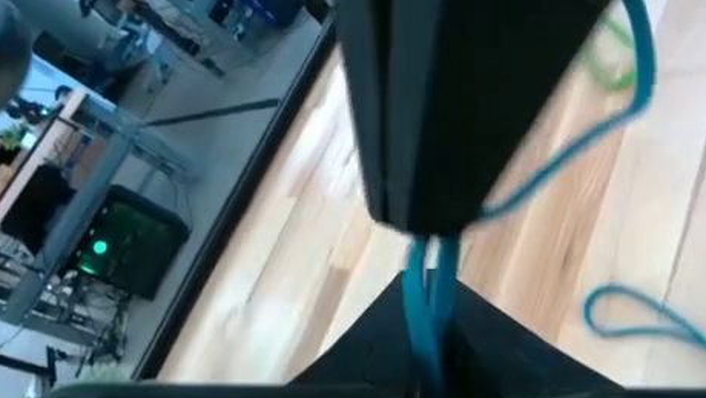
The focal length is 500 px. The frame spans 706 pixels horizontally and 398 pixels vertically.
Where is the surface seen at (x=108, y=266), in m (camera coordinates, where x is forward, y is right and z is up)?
(2.681, -1.288, -0.358)

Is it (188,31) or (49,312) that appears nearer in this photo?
(49,312)

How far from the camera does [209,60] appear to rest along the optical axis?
3937 millimetres

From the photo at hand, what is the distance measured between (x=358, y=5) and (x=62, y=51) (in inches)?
241.69

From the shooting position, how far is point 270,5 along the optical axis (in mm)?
3383

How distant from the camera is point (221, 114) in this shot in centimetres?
355.1

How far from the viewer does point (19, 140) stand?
2.645 meters

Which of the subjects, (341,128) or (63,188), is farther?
(63,188)

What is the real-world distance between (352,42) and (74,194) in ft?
10.355

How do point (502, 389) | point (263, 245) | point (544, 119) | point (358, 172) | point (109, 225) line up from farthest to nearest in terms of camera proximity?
1. point (109, 225)
2. point (263, 245)
3. point (358, 172)
4. point (544, 119)
5. point (502, 389)

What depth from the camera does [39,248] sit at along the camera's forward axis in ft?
8.991

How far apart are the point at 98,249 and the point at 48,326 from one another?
1.898 feet

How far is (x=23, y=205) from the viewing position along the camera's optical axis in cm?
274.6

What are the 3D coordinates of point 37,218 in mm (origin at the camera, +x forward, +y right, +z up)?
(2788, -1718, -110)

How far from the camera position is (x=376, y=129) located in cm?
6.5

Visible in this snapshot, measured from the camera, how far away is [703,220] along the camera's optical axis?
0.228 metres

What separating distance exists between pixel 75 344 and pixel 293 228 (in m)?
3.173
